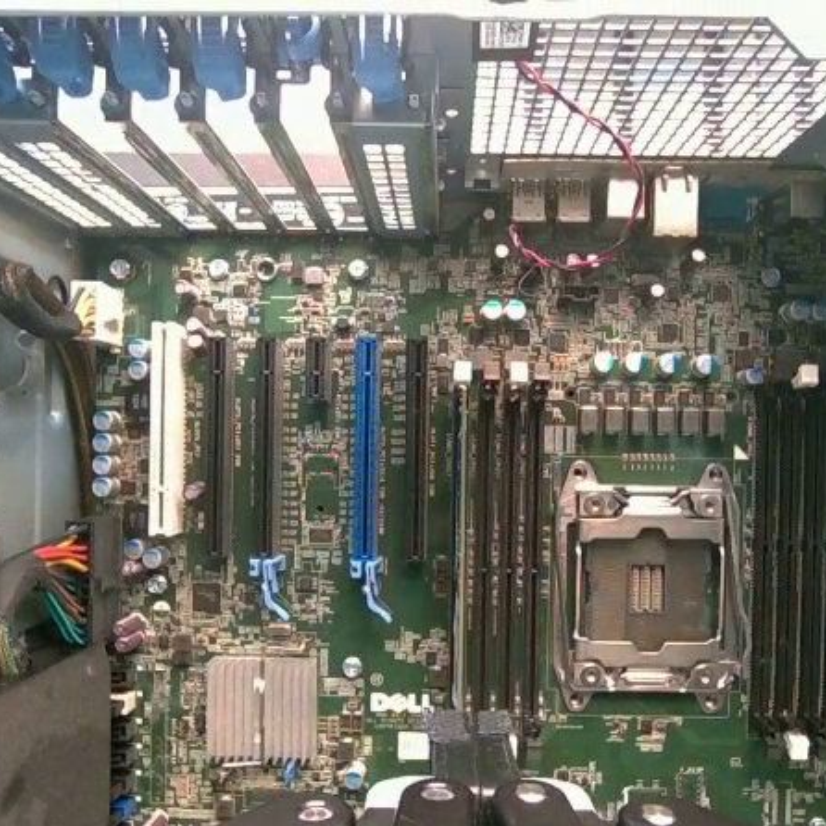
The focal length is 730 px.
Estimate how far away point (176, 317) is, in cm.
30.5
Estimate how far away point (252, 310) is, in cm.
30.5
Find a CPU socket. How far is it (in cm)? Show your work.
Location: (647, 591)
Endpoints: (649, 486), (649, 691)
Apparent span = 691 − 486 = 205 px
Actual span ≈ 8.4 cm
Depth = focal length × actual span / apparent span = 730 × 8.4 / 205 = 29.9 cm
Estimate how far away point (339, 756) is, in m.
0.304
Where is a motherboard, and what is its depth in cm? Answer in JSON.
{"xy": [445, 473], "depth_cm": 30.4}
